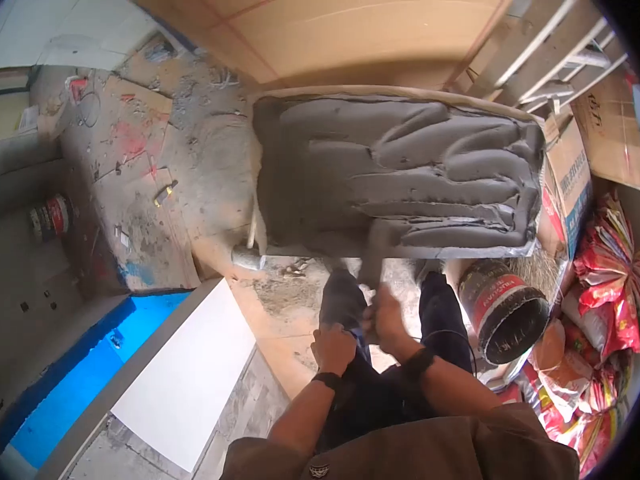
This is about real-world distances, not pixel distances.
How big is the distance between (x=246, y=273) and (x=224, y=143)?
543mm

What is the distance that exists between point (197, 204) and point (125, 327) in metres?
1.118

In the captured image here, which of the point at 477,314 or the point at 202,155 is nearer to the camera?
the point at 477,314

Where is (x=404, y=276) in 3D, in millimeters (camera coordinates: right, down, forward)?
(337, 144, 930)

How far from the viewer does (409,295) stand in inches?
37.89

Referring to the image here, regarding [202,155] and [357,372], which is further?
[202,155]

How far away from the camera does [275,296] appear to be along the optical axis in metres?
1.031

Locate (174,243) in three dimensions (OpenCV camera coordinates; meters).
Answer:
(-0.663, 0.018, 0.989)

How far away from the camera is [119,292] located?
1138 mm

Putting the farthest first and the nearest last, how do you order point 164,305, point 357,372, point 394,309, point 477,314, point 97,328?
1. point 164,305
2. point 97,328
3. point 477,314
4. point 357,372
5. point 394,309

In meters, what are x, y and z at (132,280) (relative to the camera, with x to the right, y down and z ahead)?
(-1.062, 0.244, 1.099)

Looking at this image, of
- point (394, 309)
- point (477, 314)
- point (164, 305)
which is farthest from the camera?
point (164, 305)

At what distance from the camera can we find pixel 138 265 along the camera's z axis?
1.061m

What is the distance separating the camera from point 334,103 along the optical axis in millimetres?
457

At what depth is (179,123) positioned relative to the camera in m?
0.804

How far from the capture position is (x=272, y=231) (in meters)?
0.572

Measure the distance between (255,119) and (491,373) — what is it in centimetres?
146.3

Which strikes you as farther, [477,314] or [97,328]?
[97,328]

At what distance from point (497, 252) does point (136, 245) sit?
152.7 cm

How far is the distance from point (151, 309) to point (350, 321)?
3.846ft

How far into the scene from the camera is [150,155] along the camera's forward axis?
85.3 centimetres

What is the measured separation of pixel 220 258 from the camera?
3.245 ft

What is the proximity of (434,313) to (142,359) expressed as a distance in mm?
884
